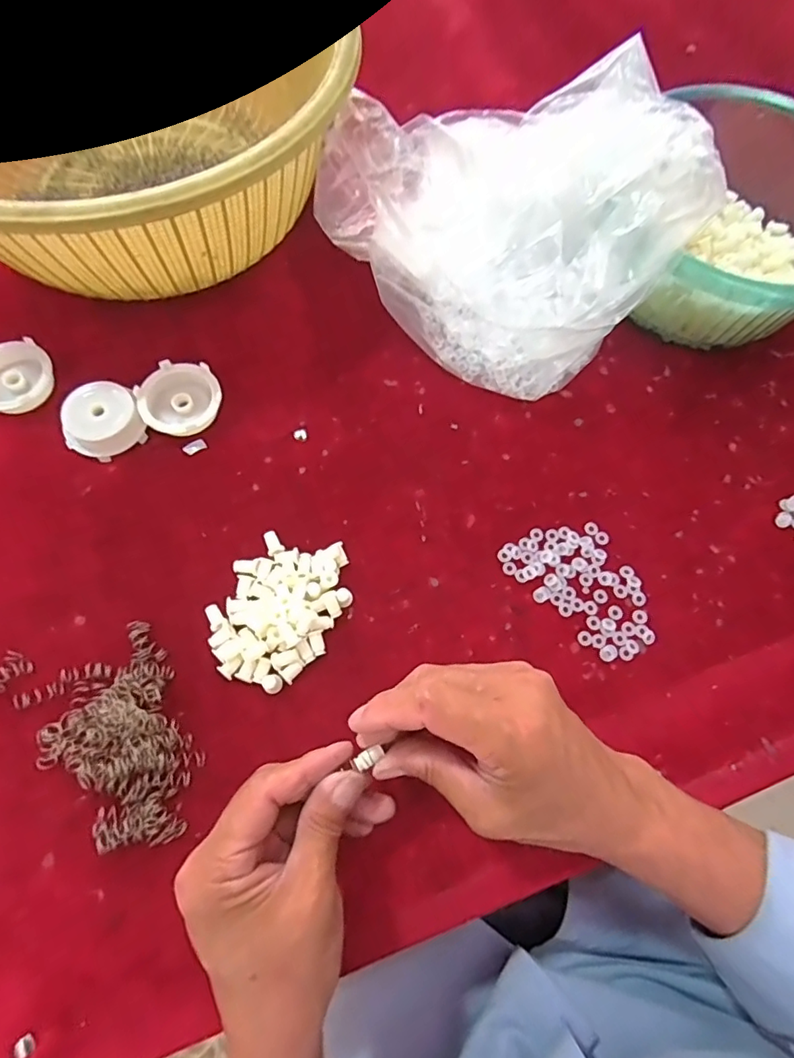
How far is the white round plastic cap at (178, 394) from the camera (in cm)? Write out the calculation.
Edge pixels: (134, 395), (222, 395)
Actual span ~ 6.6 cm
Span in pixels = 222 - 134 = 88 px
Focal length ~ 530 px
Depth = focal length * actual span / span in pixels = 530 * 6.6 / 88 = 39.8 cm
